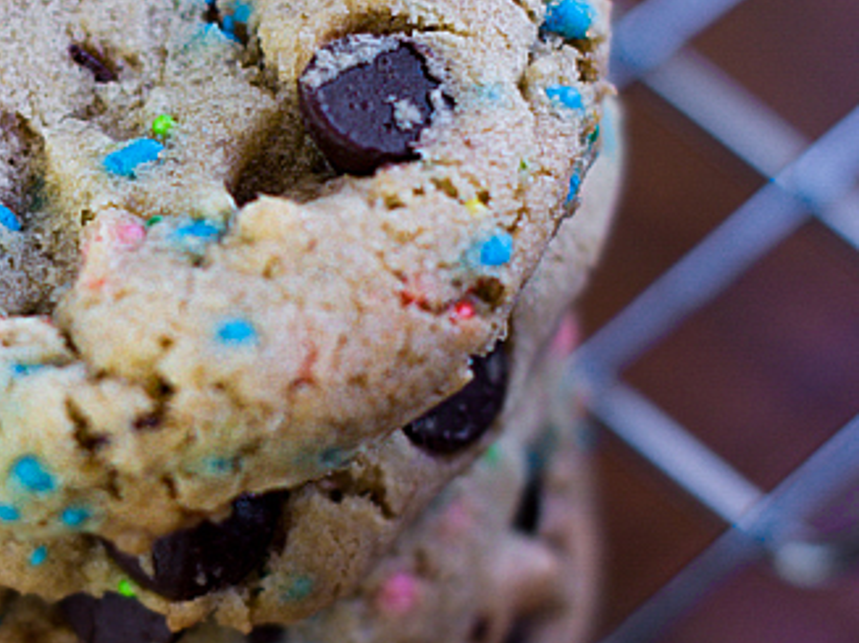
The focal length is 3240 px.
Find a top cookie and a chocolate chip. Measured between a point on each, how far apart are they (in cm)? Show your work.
Top cookie: at (90, 103), depth ≈ 21.2 cm
Chocolate chip: at (211, 549), depth ≈ 20.5 cm
Offset in the image plane ≈ 3.0 cm
Depth offset = 21.2 − 20.5 = 0.7 cm
Total distance = √(offset in the image plane² + depth offset²) = √(3.0² + 0.7²) = 3.1 cm
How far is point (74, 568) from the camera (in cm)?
20.9
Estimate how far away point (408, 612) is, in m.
0.230
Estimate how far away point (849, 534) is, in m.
0.268
